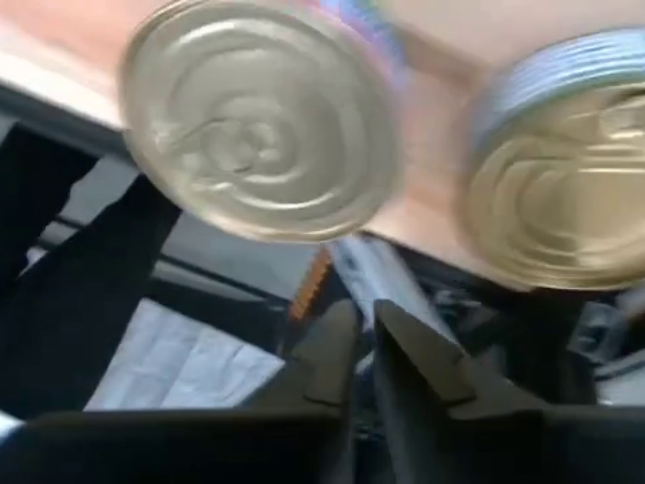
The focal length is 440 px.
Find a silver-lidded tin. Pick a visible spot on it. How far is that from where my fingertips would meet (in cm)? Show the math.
Where the fingertips would meet: at (369, 316), depth ≈ 10.9 cm
Silver-lidded tin: at (258, 96), depth ≈ 12.2 cm
Ahead = object depth - fingertip depth = 12.2 - 10.9 = 1.3 cm
Right of the fingertips ≈ -3.0 cm
Down from the fingertips ≈ -6.0 cm
Total distance = √(ahead² + right² + down²) = √(1.3² + (-3.0)² + (-6.0)²) = 6.8 cm
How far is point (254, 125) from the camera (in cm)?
13.0
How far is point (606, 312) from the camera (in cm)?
18.7
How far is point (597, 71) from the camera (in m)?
0.116
